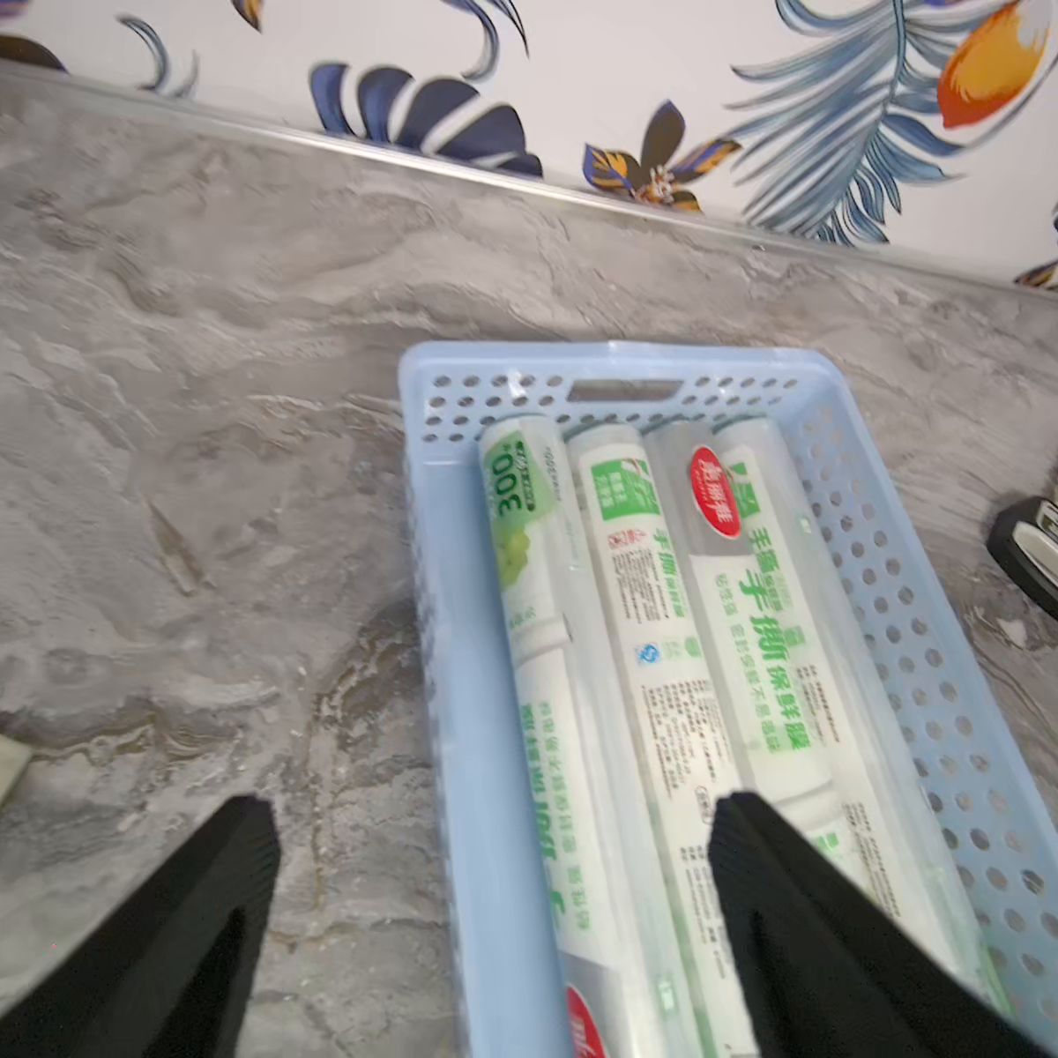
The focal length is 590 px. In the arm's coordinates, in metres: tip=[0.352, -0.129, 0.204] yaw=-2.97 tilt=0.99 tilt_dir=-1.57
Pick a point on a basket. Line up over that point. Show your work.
Basket: at (469, 383)
Spot straight below the gripper: (386, 842)
Gap right in the image ≈ 0.018 m
Gap up in the image ≈ 0.188 m
Image right, in the arm's axes = (cos(yaw), sin(yaw)) = (cos(-2.97), sin(-2.97)) = (-0.985, -0.171)
Image up, in the arm's axes = (-sin(yaw), cos(yaw)) = (0.171, -0.985)
Move = gap right * image right + gap up * image up = 0.018 * (-0.985, -0.171) + 0.188 * (0.171, -0.985) = (0.014, -0.188) m
Goal = tip + move = (0.352, -0.129) + (0.014, -0.188) = (0.366, -0.317) m
Distance to move = sqrt(0.014^2 + (-0.188)^2) = 0.189 m
Lined up before the move (within 0.02 m)? 0.189 >= 0.02, so no
